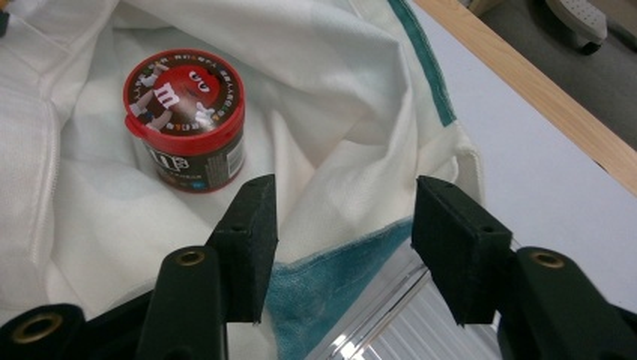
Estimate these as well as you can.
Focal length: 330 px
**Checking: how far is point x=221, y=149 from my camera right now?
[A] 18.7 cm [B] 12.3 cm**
[A] 18.7 cm

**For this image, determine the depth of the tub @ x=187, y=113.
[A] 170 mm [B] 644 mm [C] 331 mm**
[A] 170 mm

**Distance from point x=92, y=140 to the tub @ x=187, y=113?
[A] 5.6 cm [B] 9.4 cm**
[B] 9.4 cm

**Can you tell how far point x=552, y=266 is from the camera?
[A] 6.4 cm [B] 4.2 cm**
[A] 6.4 cm

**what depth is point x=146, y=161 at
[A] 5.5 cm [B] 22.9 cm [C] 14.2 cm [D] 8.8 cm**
[B] 22.9 cm

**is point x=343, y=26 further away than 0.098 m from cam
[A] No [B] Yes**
[B] Yes

